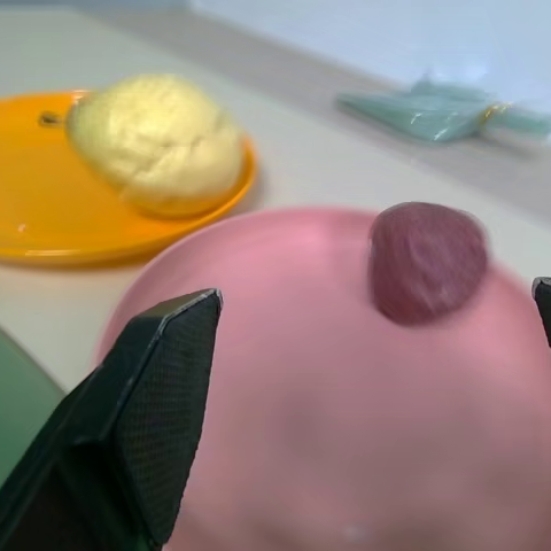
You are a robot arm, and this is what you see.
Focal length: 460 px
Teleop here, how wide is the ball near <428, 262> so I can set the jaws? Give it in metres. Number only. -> 0.055
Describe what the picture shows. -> A dark gripper is over a pink plate with a purple lump on it, near an orange plate holding a pale yellow lump and a pale green piping-bag-like plastic item on a light surface.
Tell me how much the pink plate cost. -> I can't tell the plate's price from the photo.
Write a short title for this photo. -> Gripper Over Colourful Plates
